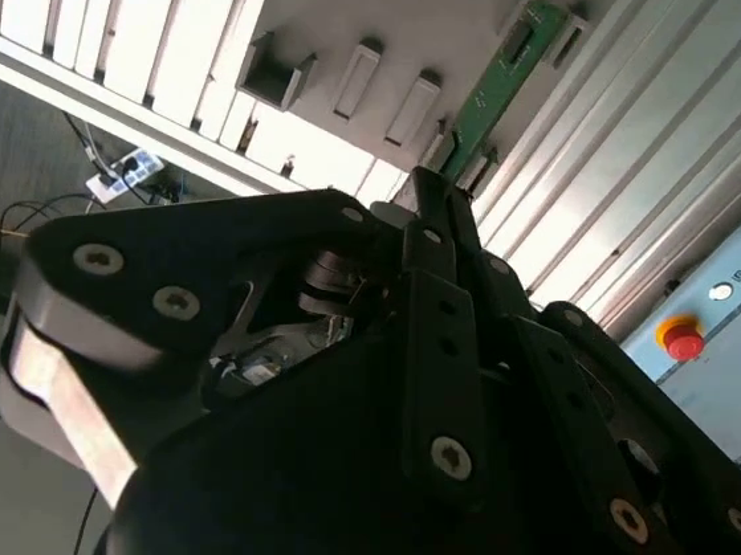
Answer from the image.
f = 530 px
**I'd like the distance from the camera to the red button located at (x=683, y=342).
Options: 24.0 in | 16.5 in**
16.5 in

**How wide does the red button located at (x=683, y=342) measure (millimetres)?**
27 mm

